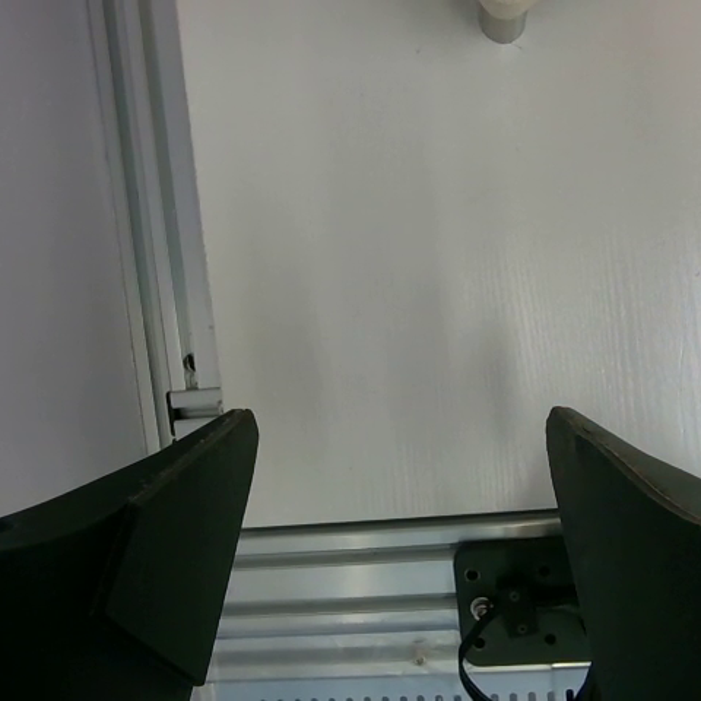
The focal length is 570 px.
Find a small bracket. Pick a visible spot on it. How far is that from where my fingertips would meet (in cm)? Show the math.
Where the fingertips would meet: at (399, 425), depth: about 14.9 cm
Small bracket: at (520, 576), depth: about 32.3 cm
Ahead = object depth - fingertip depth = 32.3 - 14.9 = 17.4 cm
Right of the fingertips: about 7.0 cm
Down from the fingertips: about 10.9 cm
Straight-line distance = sqrt(ahead^2 + right^2 + down^2) = sqrt(17.4^2 + 7.0^2 + 10.9^2) = 21.7 cm
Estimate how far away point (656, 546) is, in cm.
8.4
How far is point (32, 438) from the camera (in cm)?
30.0
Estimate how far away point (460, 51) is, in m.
0.312
